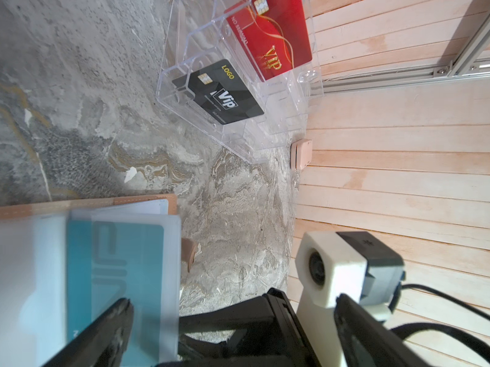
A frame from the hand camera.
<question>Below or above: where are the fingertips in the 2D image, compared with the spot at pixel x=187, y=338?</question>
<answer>In the 2D image, the fingertips are above the spot at pixel x=187, y=338.</answer>
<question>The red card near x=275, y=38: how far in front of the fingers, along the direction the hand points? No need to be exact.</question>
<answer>About 0.15 metres along the axis.</answer>
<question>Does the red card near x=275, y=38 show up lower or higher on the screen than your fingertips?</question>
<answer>In the shot, the red card near x=275, y=38 appears higher than the fingertips.</answer>
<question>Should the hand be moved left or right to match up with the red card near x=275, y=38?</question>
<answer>Pretty sure it's right.</answer>
